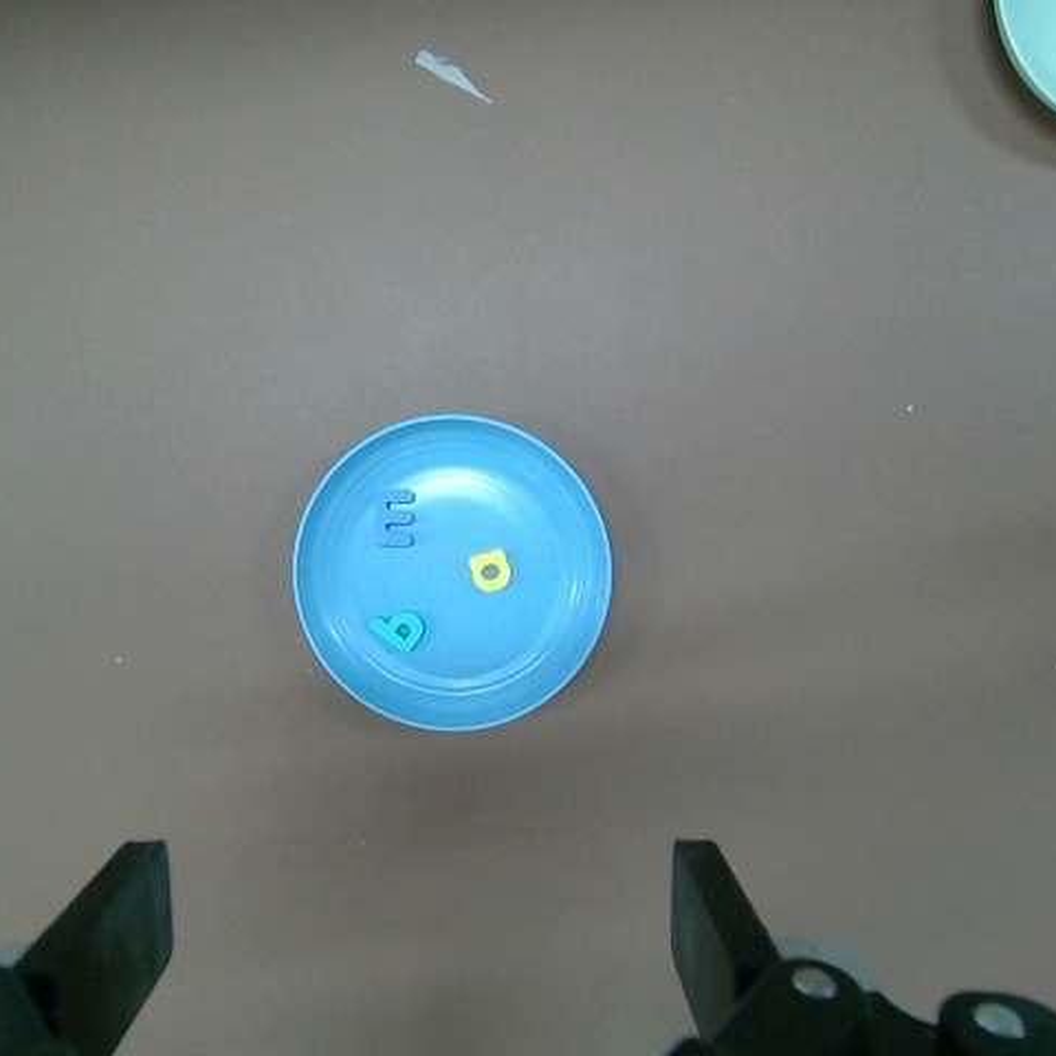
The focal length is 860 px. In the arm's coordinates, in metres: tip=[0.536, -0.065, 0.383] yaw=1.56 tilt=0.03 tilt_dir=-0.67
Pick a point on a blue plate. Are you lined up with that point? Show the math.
Blue plate: pixel (454, 559)
Going straight down, the gripper lands at: (473, 567)
Error right in the image ≈ -0.013 m
Error up in the image ≈ 0.004 m
Image right, in the arm's axes = (cos(yaw), sin(yaw)) = (cos(1.56), sin(1.56)) = (0.011, 1.000)
Image up, in the arm's axes = (-sin(yaw), cos(yaw)) = (-1.000, 0.011)
Move = error right × image right + error up × image up = -0.013 × (0.011, 1.000) + 0.004 × (-1.000, 0.011) = (-0.004, -0.013) m
Target = tip + move = (0.536, -0.065) + (-0.004, -0.013) = (0.532, -0.078) m
Distance to move = √((-0.004)² + (-0.013)²) = 0.014 m
Lined up (within 0.02 m)? 0.014 < 0.02, so yes
